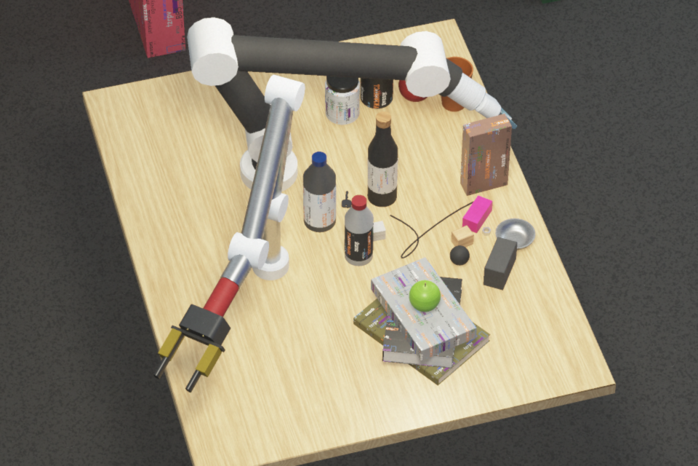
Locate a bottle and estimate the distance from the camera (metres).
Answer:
(382,164), 5.195 metres

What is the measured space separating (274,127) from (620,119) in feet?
5.457

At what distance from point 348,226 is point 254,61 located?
14.46 inches

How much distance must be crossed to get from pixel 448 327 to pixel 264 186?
1.473 feet

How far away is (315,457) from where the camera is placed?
4.903 meters

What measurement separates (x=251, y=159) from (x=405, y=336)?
55.5cm

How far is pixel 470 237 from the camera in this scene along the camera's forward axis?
17.073 feet

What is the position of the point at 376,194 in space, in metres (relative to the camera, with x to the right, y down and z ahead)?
(0.055, -0.078, 5.265)

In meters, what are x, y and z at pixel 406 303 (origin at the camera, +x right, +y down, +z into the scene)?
(0.109, 0.135, 5.016)

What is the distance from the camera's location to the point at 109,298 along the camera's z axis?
19.626 feet

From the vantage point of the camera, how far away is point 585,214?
6.153m

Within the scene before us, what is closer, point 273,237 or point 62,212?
point 273,237

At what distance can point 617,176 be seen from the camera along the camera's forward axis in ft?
20.446

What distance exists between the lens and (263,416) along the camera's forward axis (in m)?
4.945

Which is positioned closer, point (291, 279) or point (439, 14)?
point (291, 279)

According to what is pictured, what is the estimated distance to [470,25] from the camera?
6.567 metres

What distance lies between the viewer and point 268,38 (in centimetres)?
510.3

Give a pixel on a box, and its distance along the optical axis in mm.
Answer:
(486, 154), 5237 mm
